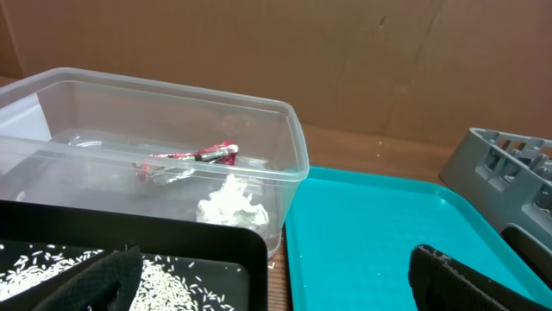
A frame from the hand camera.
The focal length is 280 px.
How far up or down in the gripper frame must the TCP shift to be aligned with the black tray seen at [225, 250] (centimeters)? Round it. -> Down by 13 centimeters
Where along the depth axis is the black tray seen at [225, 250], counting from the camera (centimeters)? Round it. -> 27 centimeters
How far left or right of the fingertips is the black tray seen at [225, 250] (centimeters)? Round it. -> Left by 5 centimeters
